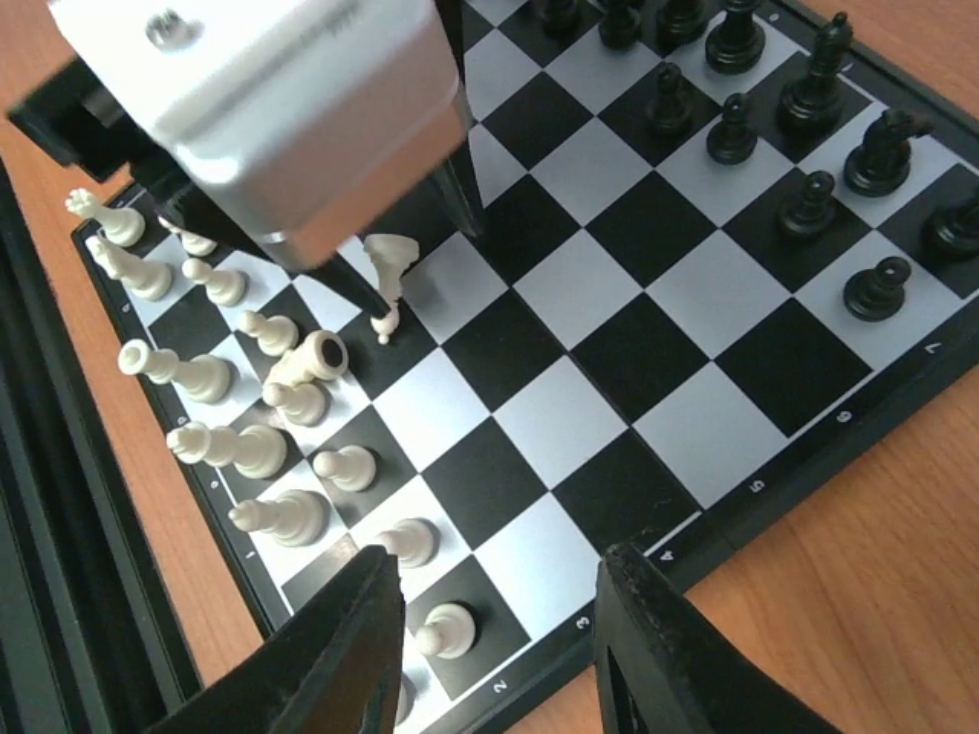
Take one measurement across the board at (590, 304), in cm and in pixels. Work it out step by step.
Actual size ≈ 28.4 cm
Opposite edges: (211, 525), (939, 101)
Size in pixels = √((939 - 211)² + (525 - 101)²) = 842 px
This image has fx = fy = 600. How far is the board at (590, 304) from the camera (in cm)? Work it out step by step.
Distance from the camera = focal length · actual size / size in pixels = 600 · 28.4 / 842 = 20.2 cm
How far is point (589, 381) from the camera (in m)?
0.194
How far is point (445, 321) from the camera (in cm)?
21.3
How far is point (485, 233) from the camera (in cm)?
21.8
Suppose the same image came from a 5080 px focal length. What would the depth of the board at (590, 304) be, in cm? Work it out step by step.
Distance from the camera = focal length · actual size / size in pixels = 5080 · 28.4 / 842 = 171.3 cm
